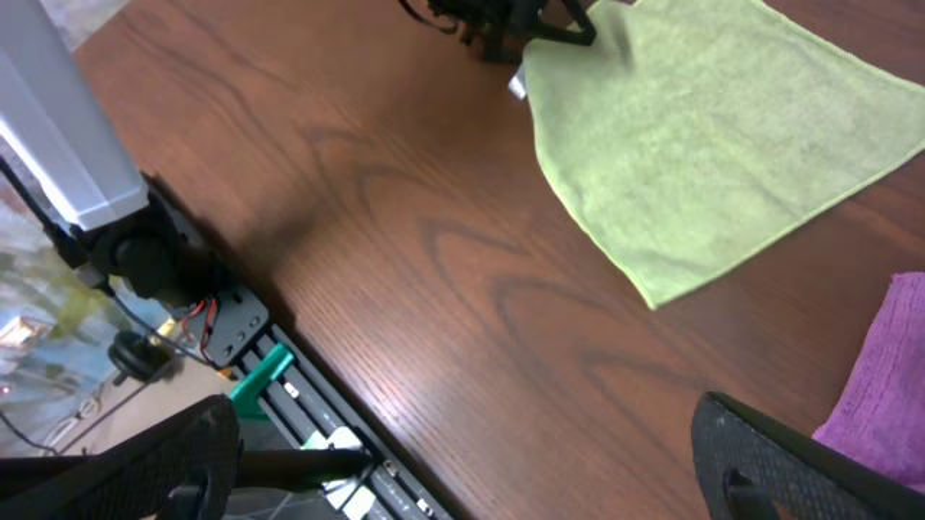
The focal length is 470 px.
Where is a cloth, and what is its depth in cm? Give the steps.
Location: (717, 123)
Edges: (561, 198), (820, 39)
Apparent span = √((820 − 561)² + (198 − 39)²) = 304 px
True span ≈ 29.3 cm
Distance = focal length × true span ÷ apparent span = 470 × 29.3 ÷ 304 = 45.3 cm
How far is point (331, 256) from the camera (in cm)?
48.8
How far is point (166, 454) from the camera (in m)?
0.073
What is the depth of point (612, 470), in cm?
36.0
